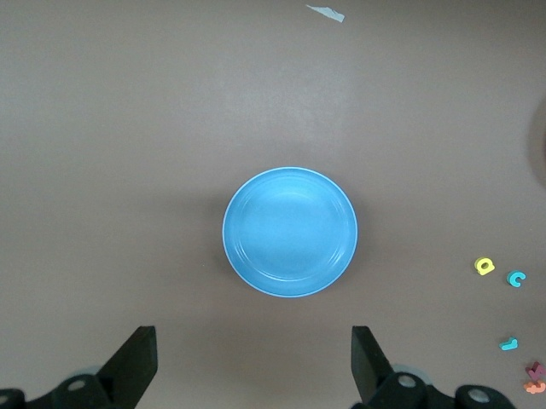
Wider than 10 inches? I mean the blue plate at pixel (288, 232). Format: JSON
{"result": false}
